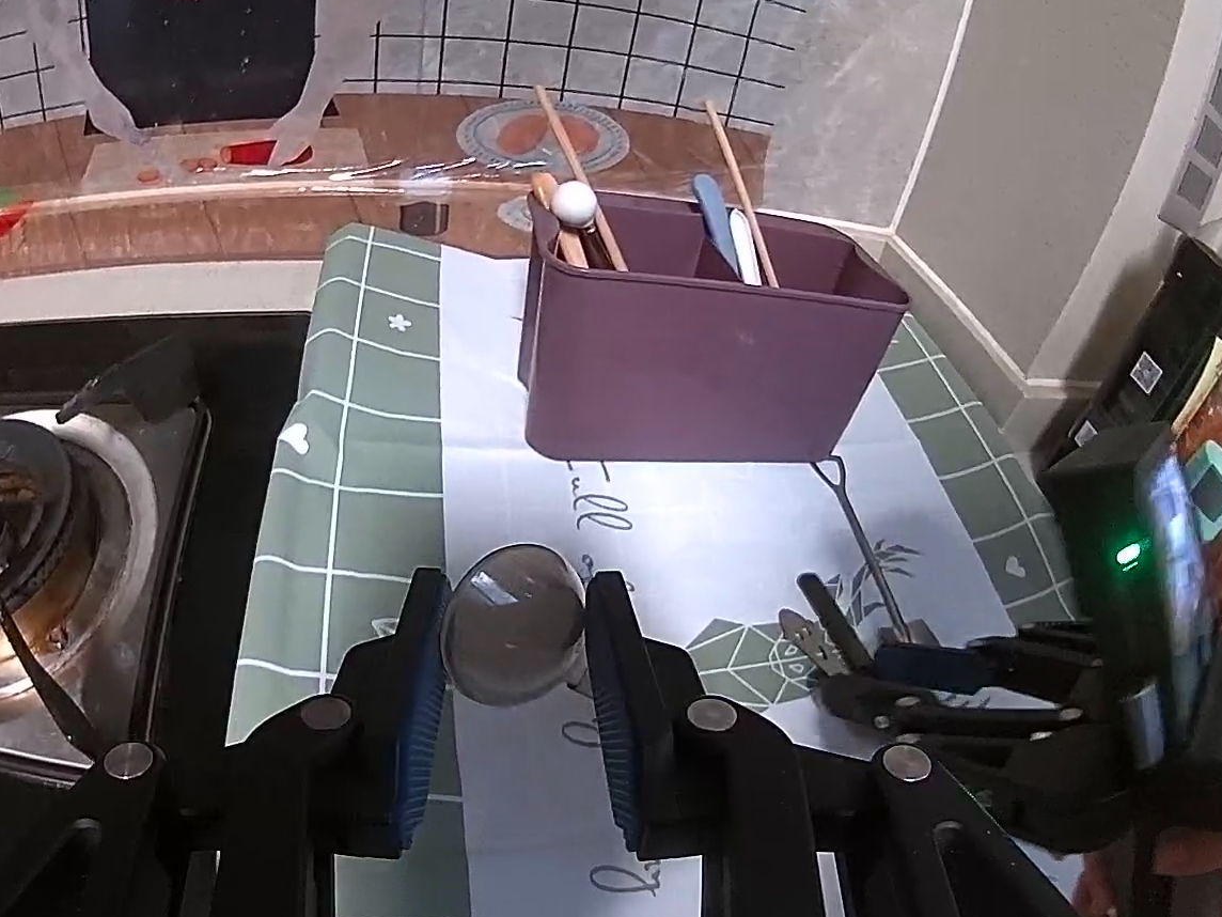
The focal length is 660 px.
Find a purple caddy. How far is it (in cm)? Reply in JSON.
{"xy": [699, 364], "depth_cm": 29.3}
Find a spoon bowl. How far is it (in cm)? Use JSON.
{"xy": [512, 637], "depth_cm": 11.5}
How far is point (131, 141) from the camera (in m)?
0.370
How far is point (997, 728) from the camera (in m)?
0.145
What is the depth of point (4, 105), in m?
0.323
